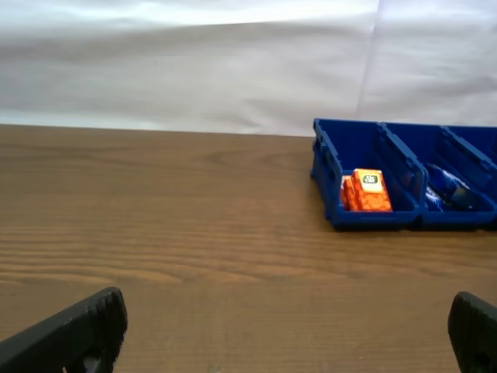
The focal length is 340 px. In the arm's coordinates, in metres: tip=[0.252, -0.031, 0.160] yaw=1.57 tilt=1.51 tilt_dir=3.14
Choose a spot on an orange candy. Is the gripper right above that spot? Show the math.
Orange candy: pixel (367, 191)
Where the gripper would land: below the image
Gap right in the image ≈ 0.095 m
Gap up in the image ≈ 0.282 m
Image right, in the arm's axes = (cos(yaw), sin(yaw)) = (cos(1.57), sin(1.57)) = (0.001, 1.000)
Image up, in the arm's axes = (-sin(yaw), cos(yaw)) = (-1.000, 0.001)
Move = gap right · image right + gap up · image up = 0.095 · (0.001, 1.000) + 0.282 · (-1.000, 0.001) = (-0.282, 0.095) m
Goal = tip + move = (0.252, -0.031) + (-0.282, 0.095) = (-0.030, 0.064) m
Length of the move = √((-0.282)² + 0.095²) = 0.298 m
Lined up (within 0.02 m)? 0.298 ≥ 0.02, so no
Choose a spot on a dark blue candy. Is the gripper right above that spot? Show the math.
Dark blue candy: pixel (449, 194)
Where the gripper would land: below the image
Gap right in the image ≈ 0.204 m
Gap up in the image ≈ 0.306 m
Image right, in the arm's axes = (cos(yaw), sin(yaw)) = (cos(1.57), sin(1.57)) = (0.001, 1.000)
Image up, in the arm's axes = (-sin(yaw), cos(yaw)) = (-1.000, 0.001)
Move = gap right · image right + gap up · image up = 0.204 · (0.001, 1.000) + 0.306 · (-1.000, 0.001) = (-0.306, 0.204) m
Goal = tip + move = (0.252, -0.031) + (-0.306, 0.204) = (-0.054, 0.173) m
Length of the move = √((-0.306)² + 0.204²) = 0.368 m
Lined up (within 0.02 m)? 0.368 ≥ 0.02, so no
